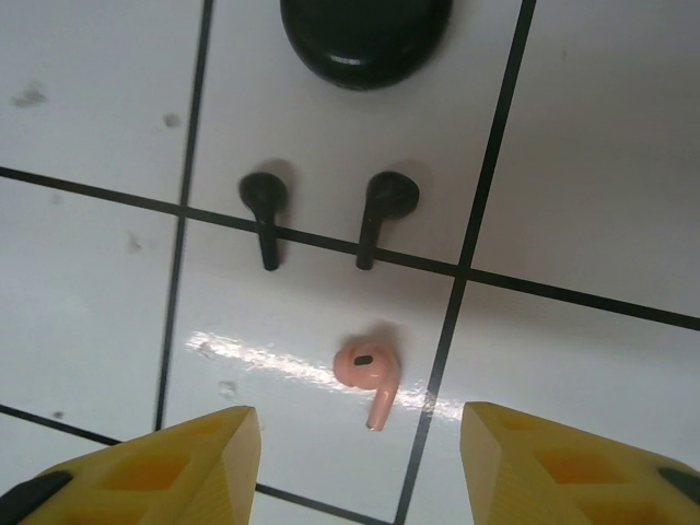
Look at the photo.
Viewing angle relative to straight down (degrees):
13°
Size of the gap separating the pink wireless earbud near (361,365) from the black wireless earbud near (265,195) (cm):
4 centimeters
